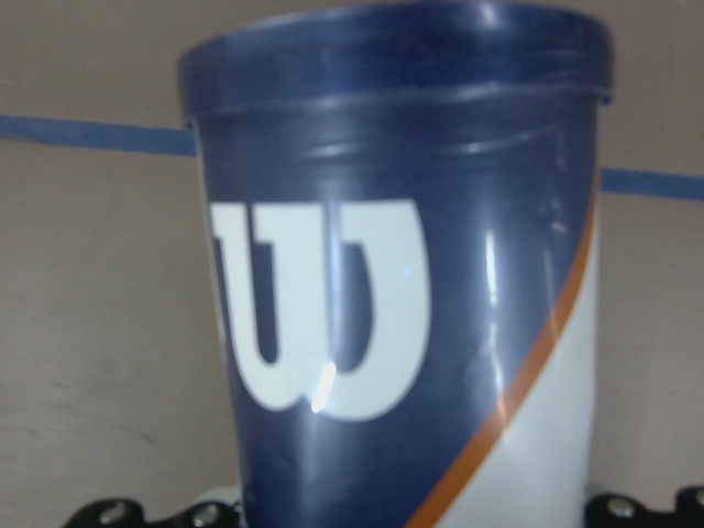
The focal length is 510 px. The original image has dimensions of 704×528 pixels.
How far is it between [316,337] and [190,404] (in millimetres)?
121

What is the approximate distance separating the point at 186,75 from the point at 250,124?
0.03 metres

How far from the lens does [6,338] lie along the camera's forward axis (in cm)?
22.2

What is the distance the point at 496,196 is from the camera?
136mm

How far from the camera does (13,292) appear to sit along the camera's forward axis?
219mm

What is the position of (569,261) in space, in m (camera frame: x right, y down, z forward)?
(0.068, -0.001, 0.162)

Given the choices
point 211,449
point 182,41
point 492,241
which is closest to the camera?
point 492,241

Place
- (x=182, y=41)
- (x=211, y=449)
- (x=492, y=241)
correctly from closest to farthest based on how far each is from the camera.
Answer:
(x=492, y=241)
(x=182, y=41)
(x=211, y=449)

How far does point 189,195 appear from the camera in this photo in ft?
0.71

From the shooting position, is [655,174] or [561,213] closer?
[561,213]

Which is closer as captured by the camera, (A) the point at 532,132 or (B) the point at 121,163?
(A) the point at 532,132

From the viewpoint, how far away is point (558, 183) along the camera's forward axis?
0.15m

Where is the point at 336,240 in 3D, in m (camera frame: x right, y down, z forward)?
(-0.004, -0.007, 0.132)

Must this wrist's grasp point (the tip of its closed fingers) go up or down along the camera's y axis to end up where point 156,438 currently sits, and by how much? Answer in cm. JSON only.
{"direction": "down", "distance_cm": 2.0}

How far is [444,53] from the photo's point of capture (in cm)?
12.1

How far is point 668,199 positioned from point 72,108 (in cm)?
25.8

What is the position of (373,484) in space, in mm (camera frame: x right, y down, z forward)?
(6, 61, 142)

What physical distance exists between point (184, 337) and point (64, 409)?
0.06m

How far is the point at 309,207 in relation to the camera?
0.432 feet

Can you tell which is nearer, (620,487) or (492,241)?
(492,241)

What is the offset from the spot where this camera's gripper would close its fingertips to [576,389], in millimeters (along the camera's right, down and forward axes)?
(66, -14, 18)

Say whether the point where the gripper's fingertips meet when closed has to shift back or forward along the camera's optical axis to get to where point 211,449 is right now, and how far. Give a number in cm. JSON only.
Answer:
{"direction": "forward", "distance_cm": 7.1}

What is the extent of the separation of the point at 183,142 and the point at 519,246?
0.14 meters

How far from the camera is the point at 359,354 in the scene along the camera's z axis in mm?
133

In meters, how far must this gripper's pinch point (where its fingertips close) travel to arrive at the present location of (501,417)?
0.04

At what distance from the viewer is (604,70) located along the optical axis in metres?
0.18

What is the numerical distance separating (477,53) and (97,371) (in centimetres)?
20.1
